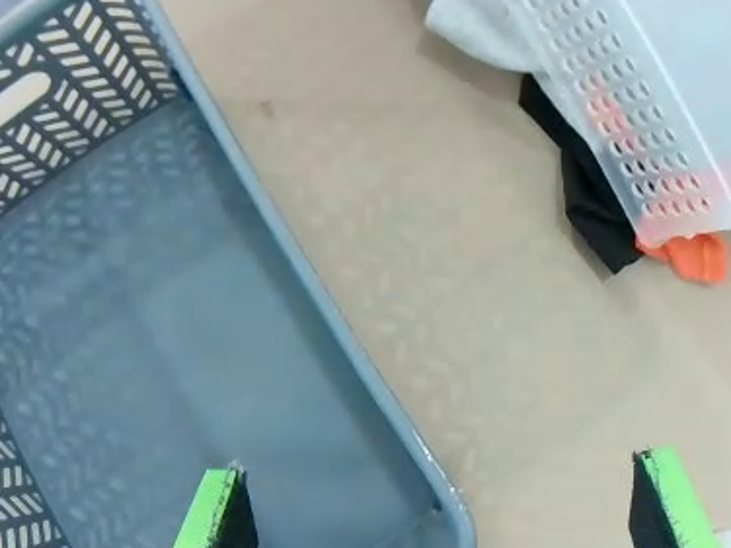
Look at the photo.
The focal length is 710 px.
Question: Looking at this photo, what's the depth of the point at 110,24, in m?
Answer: 0.322 meters

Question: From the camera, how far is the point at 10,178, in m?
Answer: 0.378 meters

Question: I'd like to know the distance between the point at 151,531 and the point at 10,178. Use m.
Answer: 0.216 meters

